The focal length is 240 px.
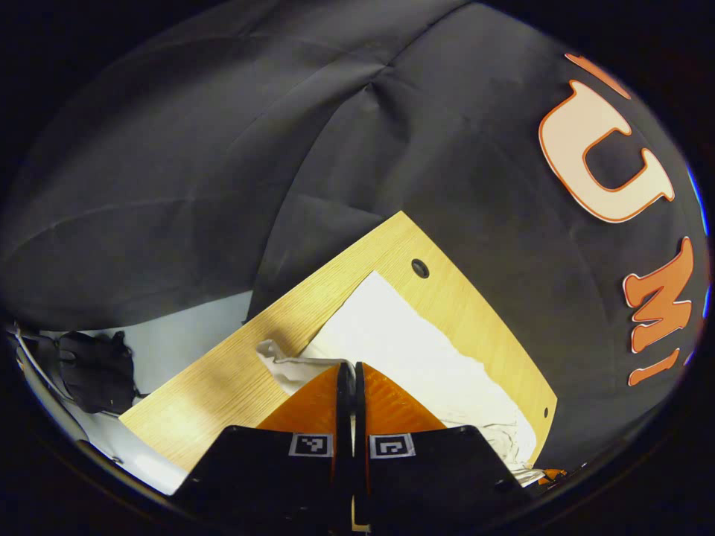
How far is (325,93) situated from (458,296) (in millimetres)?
641

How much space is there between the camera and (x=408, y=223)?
695 mm

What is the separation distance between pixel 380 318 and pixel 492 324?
16.90 inches

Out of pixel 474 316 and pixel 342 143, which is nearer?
pixel 342 143

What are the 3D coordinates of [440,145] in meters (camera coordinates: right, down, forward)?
(0.199, -0.331, 0.473)

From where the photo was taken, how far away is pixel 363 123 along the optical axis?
0.441 m

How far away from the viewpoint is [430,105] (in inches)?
15.08

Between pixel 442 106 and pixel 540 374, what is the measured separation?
105.7 cm

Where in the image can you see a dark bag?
(97,362)

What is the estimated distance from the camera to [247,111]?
1.004ft

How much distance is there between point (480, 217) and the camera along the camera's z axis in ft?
1.790

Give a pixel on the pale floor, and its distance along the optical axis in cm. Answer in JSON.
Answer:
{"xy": [202, 328], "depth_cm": 87.2}

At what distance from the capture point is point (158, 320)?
0.764 meters

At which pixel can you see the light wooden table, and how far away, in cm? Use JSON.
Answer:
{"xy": [232, 371], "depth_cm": 26.0}

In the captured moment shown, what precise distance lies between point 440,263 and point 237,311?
0.907 meters

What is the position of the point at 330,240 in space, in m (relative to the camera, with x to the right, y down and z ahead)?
(-0.083, -0.095, 0.725)

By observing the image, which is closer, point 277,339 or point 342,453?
point 342,453

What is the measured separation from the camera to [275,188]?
1.780 feet

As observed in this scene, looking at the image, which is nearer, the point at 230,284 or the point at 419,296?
the point at 419,296

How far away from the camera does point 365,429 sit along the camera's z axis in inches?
2.92
